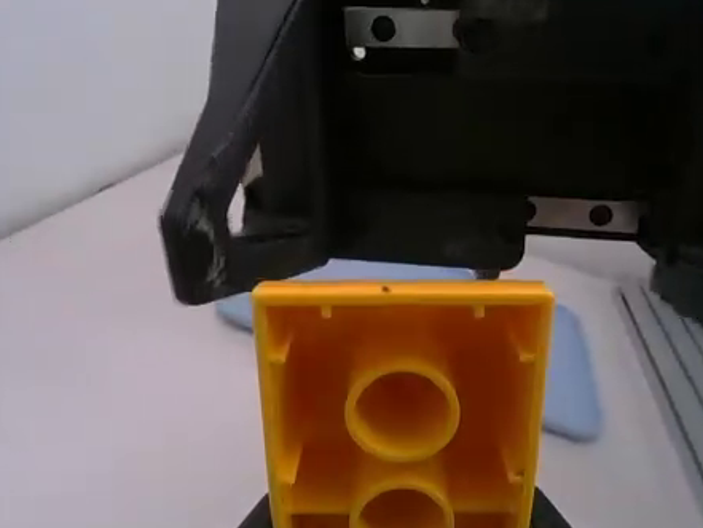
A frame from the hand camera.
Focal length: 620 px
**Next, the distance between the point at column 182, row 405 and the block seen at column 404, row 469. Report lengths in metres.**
roughly 0.420 metres

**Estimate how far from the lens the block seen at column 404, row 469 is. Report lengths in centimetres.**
roughly 7.3 centimetres

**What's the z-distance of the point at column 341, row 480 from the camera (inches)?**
roughly 2.9 inches

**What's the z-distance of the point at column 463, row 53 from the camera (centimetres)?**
roughly 14.2 centimetres

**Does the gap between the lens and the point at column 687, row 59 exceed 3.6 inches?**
yes

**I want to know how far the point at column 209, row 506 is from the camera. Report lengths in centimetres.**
roughly 38.8 centimetres

